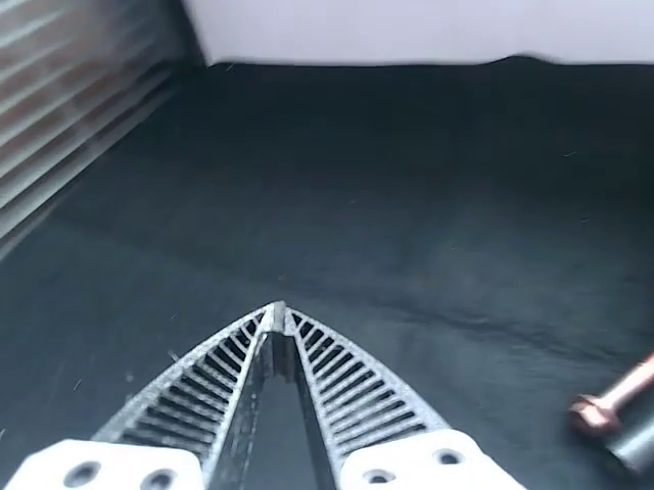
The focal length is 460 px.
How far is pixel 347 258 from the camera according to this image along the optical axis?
1.148ft

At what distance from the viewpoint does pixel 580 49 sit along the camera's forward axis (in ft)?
1.606

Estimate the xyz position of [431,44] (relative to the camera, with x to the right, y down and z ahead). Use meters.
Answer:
(0.133, -0.225, 0.542)

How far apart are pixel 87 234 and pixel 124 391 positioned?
183 mm

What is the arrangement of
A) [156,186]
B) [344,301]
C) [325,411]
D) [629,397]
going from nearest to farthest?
[325,411] → [629,397] → [344,301] → [156,186]

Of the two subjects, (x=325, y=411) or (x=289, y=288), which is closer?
(x=325, y=411)

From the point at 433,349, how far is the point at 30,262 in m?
0.356

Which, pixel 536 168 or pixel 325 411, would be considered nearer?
pixel 325 411

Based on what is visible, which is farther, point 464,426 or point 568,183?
point 568,183

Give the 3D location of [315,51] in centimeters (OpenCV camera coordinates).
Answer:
(-0.3, -24.1, 60.2)

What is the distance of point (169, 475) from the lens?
2.79 inches

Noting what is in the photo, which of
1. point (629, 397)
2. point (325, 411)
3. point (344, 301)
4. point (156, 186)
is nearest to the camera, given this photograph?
point (325, 411)

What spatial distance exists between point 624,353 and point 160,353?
0.960ft

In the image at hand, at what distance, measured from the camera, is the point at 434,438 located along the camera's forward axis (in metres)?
0.079

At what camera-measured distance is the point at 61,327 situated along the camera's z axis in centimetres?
35.8

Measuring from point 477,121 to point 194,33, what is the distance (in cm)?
42.0

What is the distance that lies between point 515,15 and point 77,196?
1.620ft

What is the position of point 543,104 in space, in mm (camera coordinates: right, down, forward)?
(220, -130, 456)

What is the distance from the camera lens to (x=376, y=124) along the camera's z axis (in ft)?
1.577

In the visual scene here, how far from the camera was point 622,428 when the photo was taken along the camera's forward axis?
233 mm

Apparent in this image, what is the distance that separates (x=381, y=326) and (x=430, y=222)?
0.103 meters

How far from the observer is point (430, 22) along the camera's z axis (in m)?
0.527

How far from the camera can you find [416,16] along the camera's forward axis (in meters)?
0.528
